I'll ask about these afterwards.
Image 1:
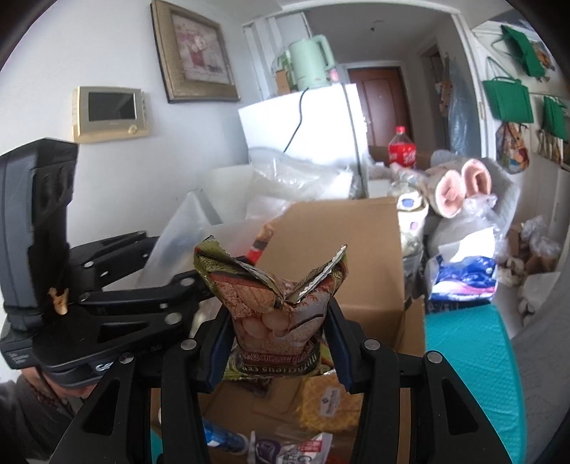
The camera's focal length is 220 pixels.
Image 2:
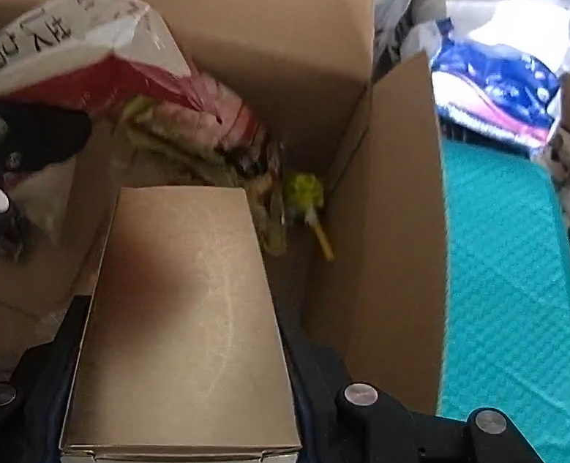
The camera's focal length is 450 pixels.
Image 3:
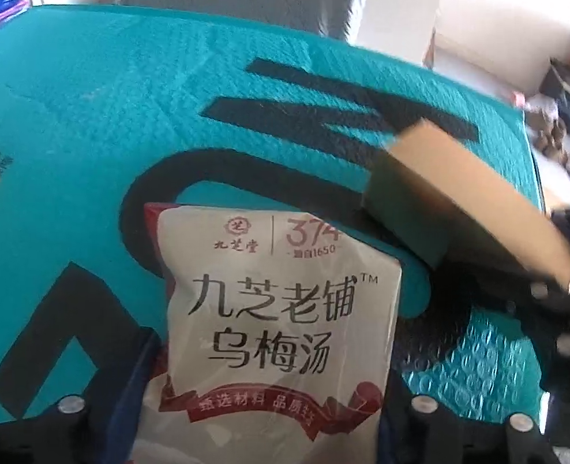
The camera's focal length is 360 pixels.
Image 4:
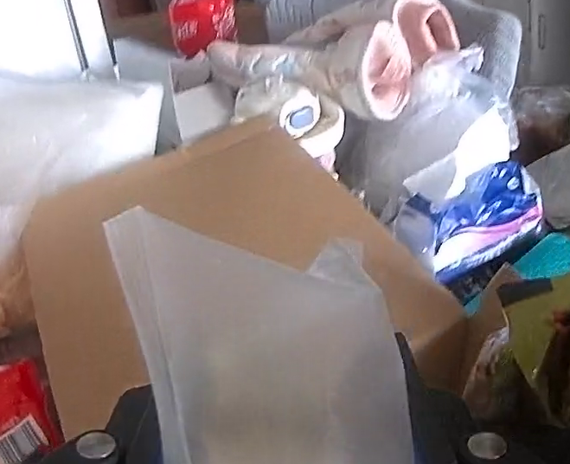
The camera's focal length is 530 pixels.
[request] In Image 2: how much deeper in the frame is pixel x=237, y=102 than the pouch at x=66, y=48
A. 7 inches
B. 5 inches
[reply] B. 5 inches
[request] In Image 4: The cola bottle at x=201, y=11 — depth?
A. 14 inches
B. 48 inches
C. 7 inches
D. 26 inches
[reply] D. 26 inches
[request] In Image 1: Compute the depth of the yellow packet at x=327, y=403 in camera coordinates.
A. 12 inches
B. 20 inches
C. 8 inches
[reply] C. 8 inches
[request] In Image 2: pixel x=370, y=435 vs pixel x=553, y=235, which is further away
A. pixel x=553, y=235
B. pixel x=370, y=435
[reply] A. pixel x=553, y=235
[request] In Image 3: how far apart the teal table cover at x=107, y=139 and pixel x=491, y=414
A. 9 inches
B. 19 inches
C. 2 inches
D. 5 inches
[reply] A. 9 inches
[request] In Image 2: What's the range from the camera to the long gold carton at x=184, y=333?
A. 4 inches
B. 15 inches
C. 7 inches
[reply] A. 4 inches
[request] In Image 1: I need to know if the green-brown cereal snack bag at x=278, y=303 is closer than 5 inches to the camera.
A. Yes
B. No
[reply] A. Yes
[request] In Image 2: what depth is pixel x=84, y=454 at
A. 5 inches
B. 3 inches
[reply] B. 3 inches
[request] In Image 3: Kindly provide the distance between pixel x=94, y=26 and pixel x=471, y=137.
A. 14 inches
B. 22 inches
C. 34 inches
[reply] A. 14 inches
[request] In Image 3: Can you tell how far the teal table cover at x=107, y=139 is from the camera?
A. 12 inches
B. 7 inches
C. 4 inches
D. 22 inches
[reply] B. 7 inches
